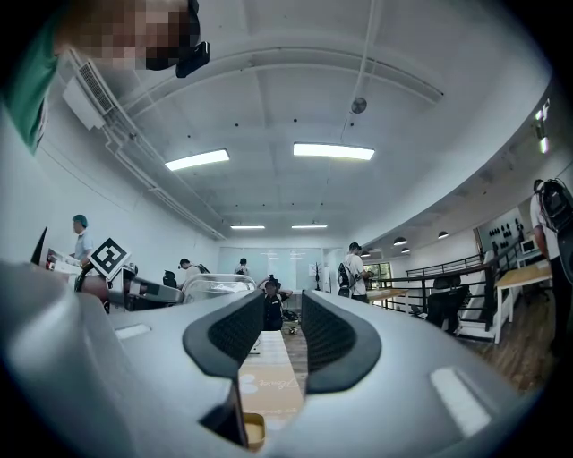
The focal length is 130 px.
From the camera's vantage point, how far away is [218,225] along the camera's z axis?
5532mm

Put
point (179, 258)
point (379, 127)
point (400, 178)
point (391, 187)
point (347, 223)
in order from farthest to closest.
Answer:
point (347, 223)
point (179, 258)
point (391, 187)
point (400, 178)
point (379, 127)

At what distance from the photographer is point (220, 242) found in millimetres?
5550

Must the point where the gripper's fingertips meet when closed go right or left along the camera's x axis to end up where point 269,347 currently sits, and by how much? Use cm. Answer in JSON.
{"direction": "left", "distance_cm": 8.5}

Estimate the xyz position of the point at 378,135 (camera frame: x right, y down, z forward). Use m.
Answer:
(1.871, -1.756, 2.073)

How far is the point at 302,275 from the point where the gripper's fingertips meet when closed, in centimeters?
501.2

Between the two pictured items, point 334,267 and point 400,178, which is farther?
point 334,267

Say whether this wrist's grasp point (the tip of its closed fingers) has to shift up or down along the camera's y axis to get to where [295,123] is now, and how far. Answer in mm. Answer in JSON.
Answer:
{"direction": "up", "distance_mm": 1828}

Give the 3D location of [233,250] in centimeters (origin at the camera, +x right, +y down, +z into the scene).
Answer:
(-208.8, 107.4, 536.1)

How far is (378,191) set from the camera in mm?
3092

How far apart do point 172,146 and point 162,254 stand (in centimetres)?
269.5

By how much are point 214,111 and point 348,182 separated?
11.667 feet

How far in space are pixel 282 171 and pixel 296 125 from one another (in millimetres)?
1230

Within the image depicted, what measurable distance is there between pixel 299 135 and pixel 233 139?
4.223 feet

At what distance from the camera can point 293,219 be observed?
562.5 centimetres

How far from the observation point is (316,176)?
3.381 metres

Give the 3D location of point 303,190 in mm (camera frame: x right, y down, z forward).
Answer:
(602, -1014, 3930)

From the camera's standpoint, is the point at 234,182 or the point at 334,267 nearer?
the point at 234,182

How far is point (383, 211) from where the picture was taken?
2919mm

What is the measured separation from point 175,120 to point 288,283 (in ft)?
17.916

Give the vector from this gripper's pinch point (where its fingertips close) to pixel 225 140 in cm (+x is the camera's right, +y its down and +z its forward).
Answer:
(-115.5, -171.1, 221.9)

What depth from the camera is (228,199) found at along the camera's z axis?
4.329 m

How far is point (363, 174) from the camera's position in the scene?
3.200 meters

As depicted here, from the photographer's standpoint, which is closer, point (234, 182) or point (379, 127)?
point (379, 127)

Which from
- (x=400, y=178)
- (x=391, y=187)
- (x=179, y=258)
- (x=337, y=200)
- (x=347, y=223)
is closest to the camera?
(x=400, y=178)

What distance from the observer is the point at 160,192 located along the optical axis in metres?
2.298

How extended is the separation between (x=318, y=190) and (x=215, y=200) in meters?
3.429
